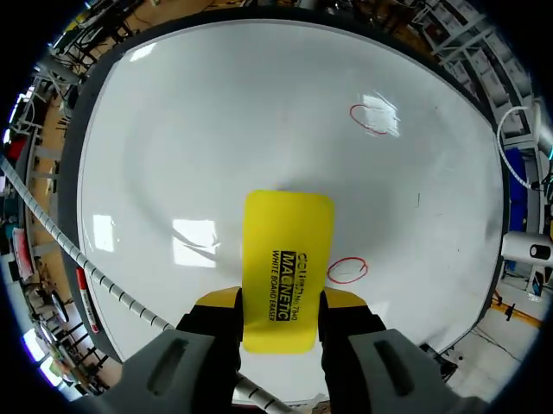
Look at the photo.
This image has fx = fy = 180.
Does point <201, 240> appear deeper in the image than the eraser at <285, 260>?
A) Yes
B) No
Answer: A
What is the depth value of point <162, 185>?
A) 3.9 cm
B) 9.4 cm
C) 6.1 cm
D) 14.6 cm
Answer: D
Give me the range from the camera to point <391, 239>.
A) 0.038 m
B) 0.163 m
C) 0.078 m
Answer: B
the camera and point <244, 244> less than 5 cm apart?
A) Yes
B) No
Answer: B
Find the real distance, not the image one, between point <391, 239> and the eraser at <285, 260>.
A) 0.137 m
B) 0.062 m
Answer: A
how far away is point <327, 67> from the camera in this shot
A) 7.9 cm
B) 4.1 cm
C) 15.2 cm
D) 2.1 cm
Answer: C
